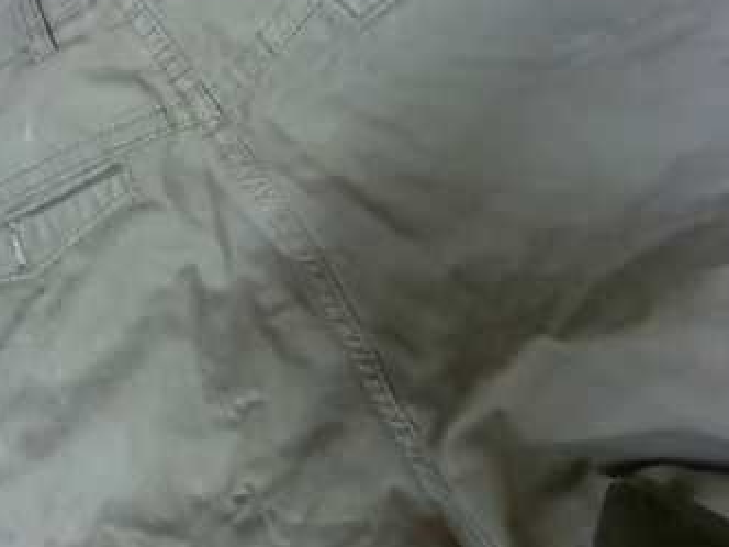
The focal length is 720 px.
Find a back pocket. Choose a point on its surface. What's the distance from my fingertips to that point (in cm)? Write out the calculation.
Where the fingertips would meet: at (264, 513), depth ≈ 9.5 cm
Back pocket: at (1, 244), depth ≈ 33.2 cm
Ahead = object depth - fingertip depth = 33.2 - 9.5 = 23.7 cm
Right of the fingertips ≈ -12.3 cm
Down from the fingertips ≈ -3.8 cm
Straight-line distance = sqrt(ahead^2 + right^2 + down^2) = sqrt(23.7^2 + (-12.3)^2 + (-3.8)^2) = 27.0 cm
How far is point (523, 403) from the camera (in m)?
0.290
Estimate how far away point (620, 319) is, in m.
0.280
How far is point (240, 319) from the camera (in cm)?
31.9
